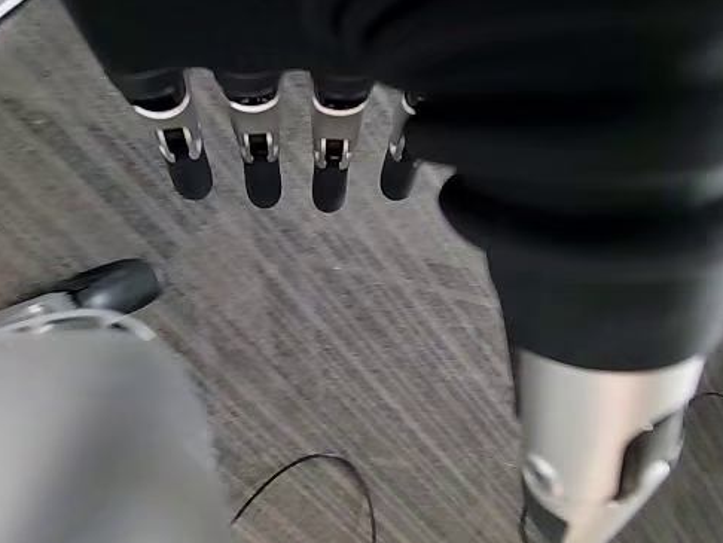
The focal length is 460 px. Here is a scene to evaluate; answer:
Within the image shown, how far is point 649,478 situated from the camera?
75 mm

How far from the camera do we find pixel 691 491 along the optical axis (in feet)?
3.760

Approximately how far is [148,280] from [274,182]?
471 millimetres

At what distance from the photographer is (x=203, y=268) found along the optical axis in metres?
0.620

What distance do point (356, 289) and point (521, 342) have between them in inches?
25.76

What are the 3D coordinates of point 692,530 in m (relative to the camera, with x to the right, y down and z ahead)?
(0.829, 0.651, 1.163)

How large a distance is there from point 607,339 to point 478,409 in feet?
2.760

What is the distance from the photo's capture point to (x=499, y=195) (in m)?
0.063

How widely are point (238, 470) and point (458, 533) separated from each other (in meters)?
0.450

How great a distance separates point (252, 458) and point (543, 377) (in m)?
0.684

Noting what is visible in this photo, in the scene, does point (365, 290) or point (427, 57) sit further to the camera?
point (365, 290)

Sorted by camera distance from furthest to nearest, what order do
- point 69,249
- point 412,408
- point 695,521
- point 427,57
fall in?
point 695,521 > point 412,408 > point 69,249 > point 427,57

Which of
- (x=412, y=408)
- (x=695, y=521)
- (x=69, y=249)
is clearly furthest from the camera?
(x=695, y=521)

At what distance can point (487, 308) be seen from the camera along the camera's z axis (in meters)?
0.844

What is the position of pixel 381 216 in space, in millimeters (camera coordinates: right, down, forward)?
(30, -86, 737)

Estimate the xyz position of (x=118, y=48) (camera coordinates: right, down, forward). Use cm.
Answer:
(-4.3, -4.0, 8.4)

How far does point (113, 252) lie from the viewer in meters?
0.573

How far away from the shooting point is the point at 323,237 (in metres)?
0.694

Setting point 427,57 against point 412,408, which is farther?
point 412,408

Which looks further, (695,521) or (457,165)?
(695,521)

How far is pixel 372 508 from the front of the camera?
0.766 meters

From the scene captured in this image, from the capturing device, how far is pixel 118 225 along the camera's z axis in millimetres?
573

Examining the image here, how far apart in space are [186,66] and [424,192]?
0.699 metres
